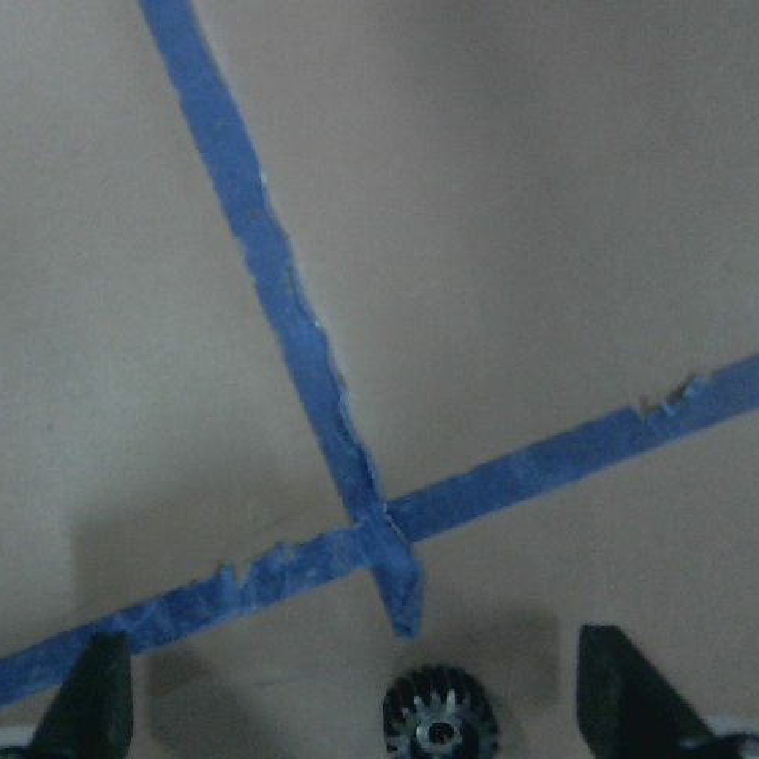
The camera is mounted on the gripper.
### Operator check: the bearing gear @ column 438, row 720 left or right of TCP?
Right, I think.

